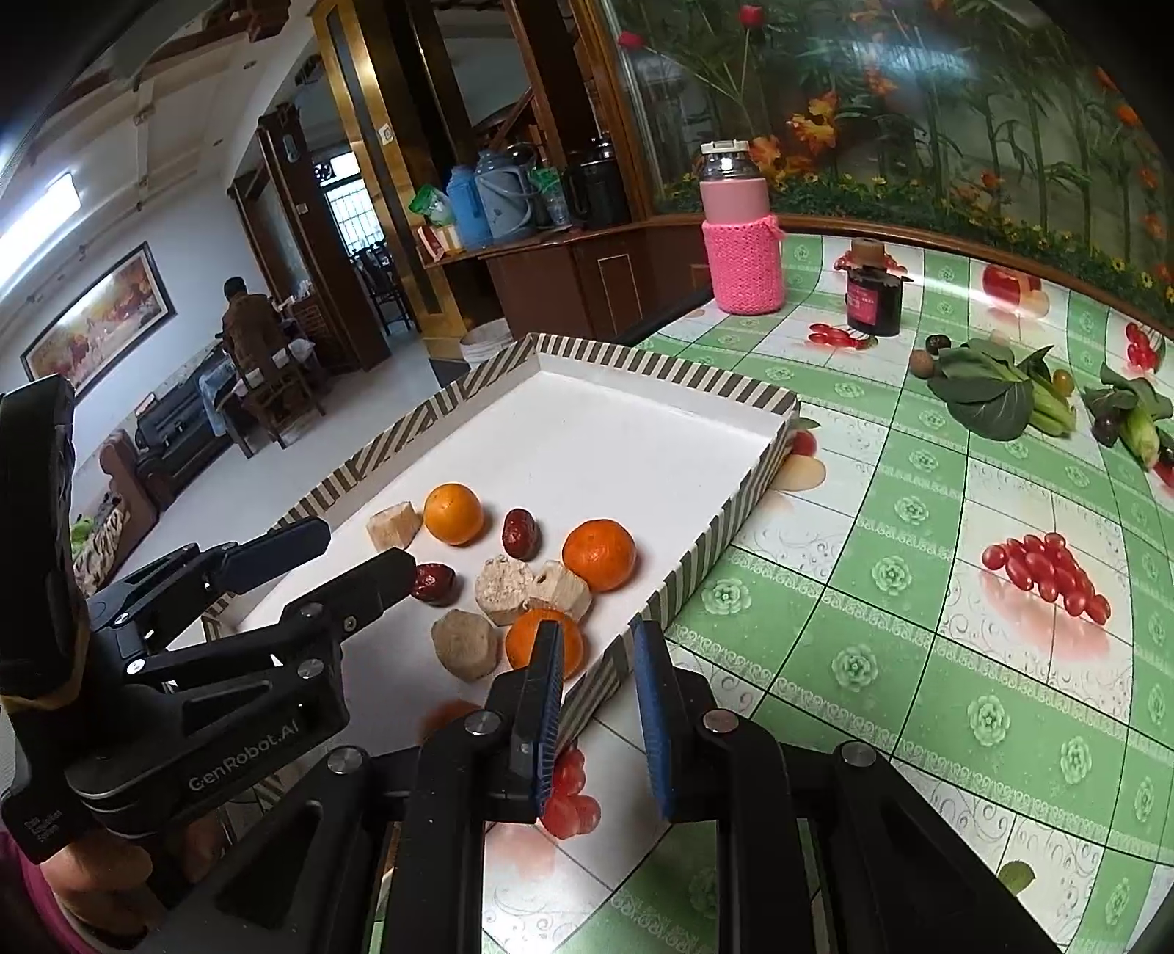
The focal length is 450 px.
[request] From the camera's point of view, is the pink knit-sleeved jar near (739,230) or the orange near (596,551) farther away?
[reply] That would be the pink knit-sleeved jar.
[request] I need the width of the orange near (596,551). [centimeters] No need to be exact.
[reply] Just about 3 cm.
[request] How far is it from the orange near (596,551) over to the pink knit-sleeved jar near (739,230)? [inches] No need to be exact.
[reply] Best guess: 14 in.
